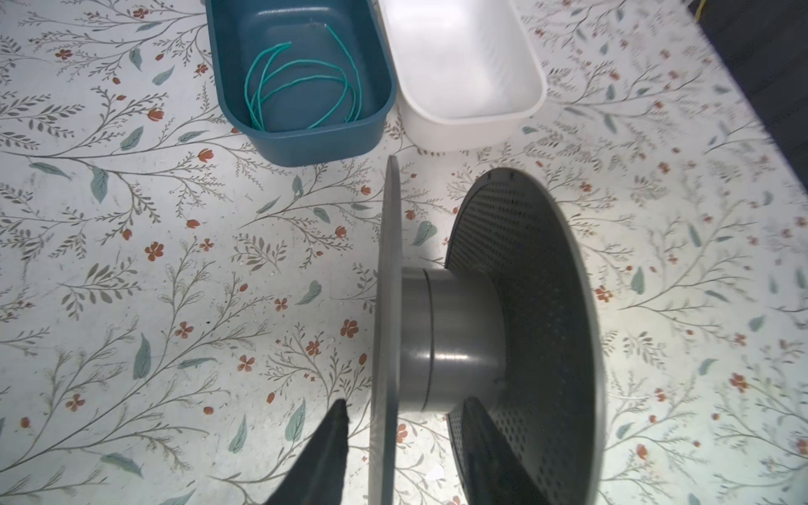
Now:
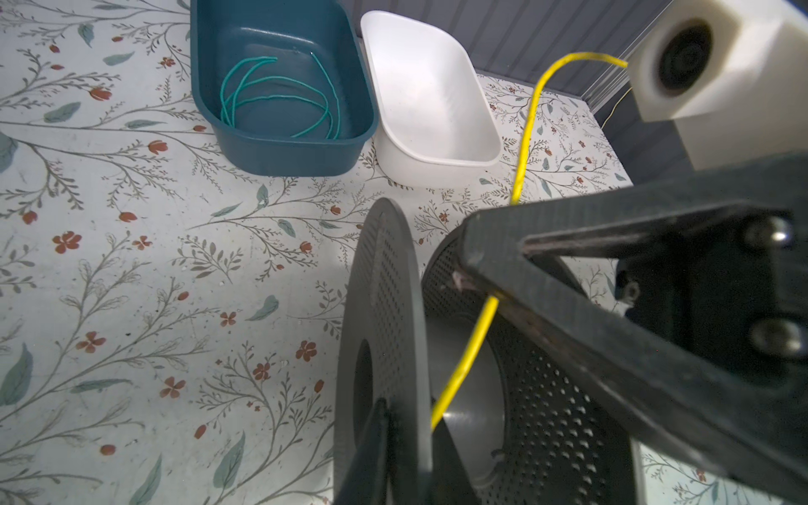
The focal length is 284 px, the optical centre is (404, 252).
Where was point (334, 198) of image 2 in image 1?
[364, 178]
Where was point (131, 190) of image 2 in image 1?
[191, 199]
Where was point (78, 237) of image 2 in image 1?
[161, 246]
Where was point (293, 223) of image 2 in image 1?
[327, 209]
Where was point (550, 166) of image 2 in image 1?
[617, 93]
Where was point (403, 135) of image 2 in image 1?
[428, 97]
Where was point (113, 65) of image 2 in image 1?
[161, 84]
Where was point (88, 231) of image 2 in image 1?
[167, 240]
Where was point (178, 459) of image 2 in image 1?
[257, 418]
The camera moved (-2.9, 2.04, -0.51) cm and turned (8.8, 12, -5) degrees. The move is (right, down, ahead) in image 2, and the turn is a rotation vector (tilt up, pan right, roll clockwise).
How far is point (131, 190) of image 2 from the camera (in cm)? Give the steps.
In image 1: (191, 199)
Lens distortion: small
Corrected for the turn = (191, 199) rotated by (-8.8, -12, 5) degrees = (92, 212)
Parallax in x = 92 - 131 = -39 px
Pixels from centre = 92 - 404 = -312 px
Depth = (focal length * move right - pixels from centre * move ahead) / parallax = (284 * (-2.9) - (-312) * (-0.51)) / (-39) = (-823.6 - 159.12) / (-39) = -982.72 / (-39) = 25.2 cm
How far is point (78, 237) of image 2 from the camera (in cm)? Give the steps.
In image 1: (161, 246)
Lens distortion: small
Corrected for the turn = (161, 246) rotated by (-8.8, -12, 5) degrees = (32, 264)
Parallax in x = 32 - 78 = -46 px
Pixels from centre = 32 - 404 = -372 px
Depth = (focal length * move right - pixels from centre * move ahead) / parallax = (284 * (-2.9) - (-372) * (-0.51)) / (-46) = (-823.6 - 189.72) / (-46) = -1013.32 / (-46) = 22.0 cm
